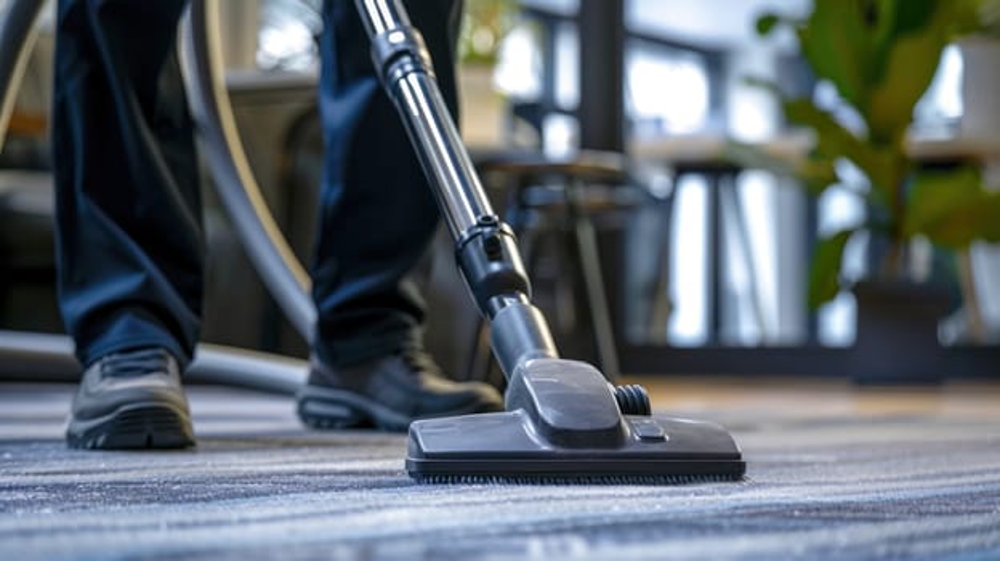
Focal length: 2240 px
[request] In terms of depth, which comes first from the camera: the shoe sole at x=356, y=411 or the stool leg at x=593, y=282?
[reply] the shoe sole
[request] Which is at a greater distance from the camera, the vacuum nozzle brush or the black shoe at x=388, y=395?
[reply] the black shoe
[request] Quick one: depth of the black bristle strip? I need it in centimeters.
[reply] around 184 cm
